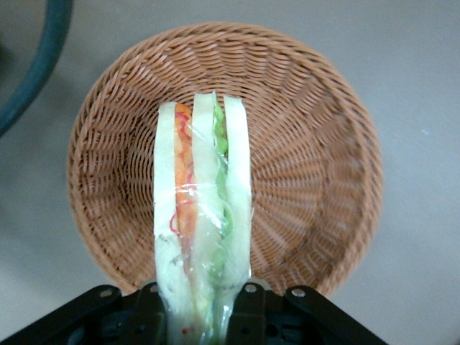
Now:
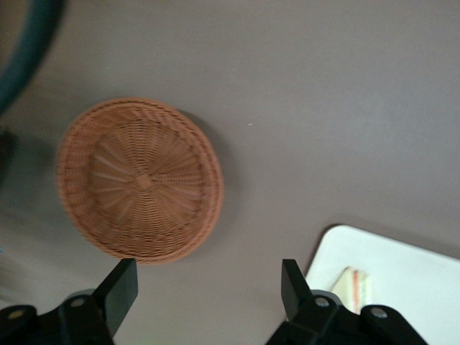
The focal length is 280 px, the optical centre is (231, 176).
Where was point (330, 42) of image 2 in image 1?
out of view
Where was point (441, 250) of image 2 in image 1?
out of view
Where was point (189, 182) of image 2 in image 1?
[298, 202]
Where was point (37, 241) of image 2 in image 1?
[4, 236]
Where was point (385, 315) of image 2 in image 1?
on the gripper
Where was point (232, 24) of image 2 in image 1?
out of view
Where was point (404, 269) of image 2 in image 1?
out of view
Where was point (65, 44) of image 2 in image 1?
out of view
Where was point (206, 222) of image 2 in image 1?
[327, 282]
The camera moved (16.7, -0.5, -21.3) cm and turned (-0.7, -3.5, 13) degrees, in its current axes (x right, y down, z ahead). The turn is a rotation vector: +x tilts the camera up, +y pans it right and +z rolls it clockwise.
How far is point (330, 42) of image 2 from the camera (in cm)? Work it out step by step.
In image 1: out of view, so can't triangulate
Depth by eye ≈ 44.0 cm
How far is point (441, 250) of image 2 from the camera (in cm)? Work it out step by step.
In image 1: out of view, so can't triangulate
Depth by eye ≈ 50.3 cm
